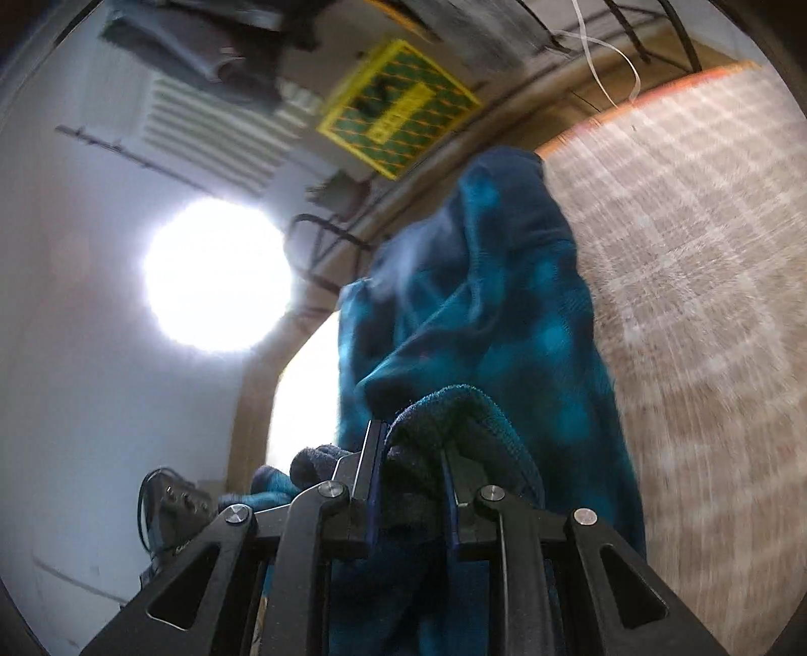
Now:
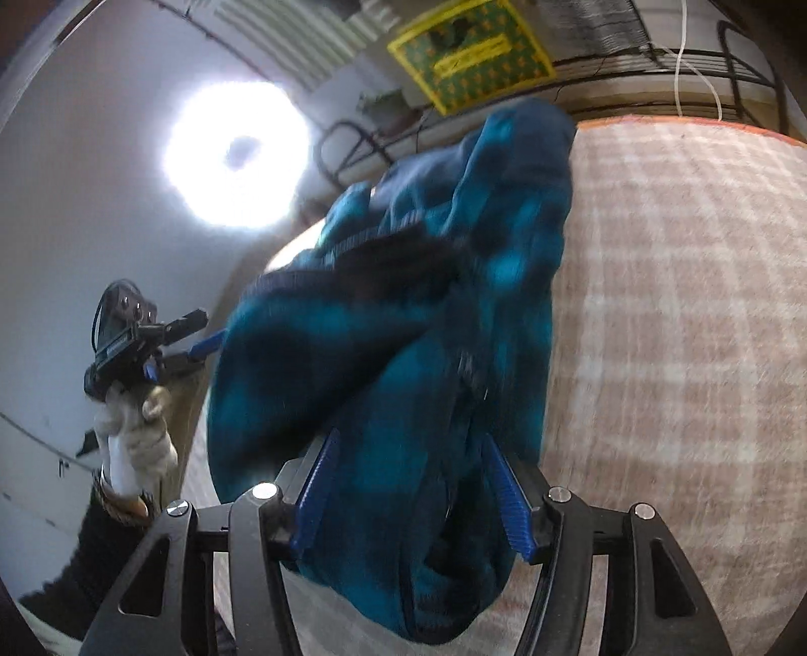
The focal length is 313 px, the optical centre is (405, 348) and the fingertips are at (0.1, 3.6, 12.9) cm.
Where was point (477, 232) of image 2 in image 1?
[508, 306]
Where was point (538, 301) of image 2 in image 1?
[591, 354]
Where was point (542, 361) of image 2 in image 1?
[616, 407]
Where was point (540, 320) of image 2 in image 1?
[598, 372]
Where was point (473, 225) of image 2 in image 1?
[502, 300]
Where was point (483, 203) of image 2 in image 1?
[503, 276]
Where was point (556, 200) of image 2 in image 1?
[566, 250]
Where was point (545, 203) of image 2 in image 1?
[559, 256]
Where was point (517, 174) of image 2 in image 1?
[521, 236]
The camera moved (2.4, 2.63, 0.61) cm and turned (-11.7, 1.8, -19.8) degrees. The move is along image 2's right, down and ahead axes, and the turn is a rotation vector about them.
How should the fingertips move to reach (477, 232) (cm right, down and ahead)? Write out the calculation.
In image 1: (508, 306)
Lens distortion: too large to triangulate
Depth: about 16.1 cm
Right of the camera: about 4.0 cm
Down from the camera: about -6.4 cm
Offset = (right, down, depth) - fingertips = (4.0, -6.4, 16.1) - (0.1, 3.6, 12.9) = (3.9, -10.0, 3.2) cm
Between the fingers? no
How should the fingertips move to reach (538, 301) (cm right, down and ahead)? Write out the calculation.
In image 1: (591, 354)
Lens distortion: too large to triangulate
Depth: about 13.5 cm
Right of the camera: about 6.2 cm
Down from the camera: about -2.2 cm
Offset = (right, down, depth) - fingertips = (6.2, -2.2, 13.5) - (0.1, 3.6, 12.9) = (6.1, -5.8, 0.6) cm
Between the fingers? no
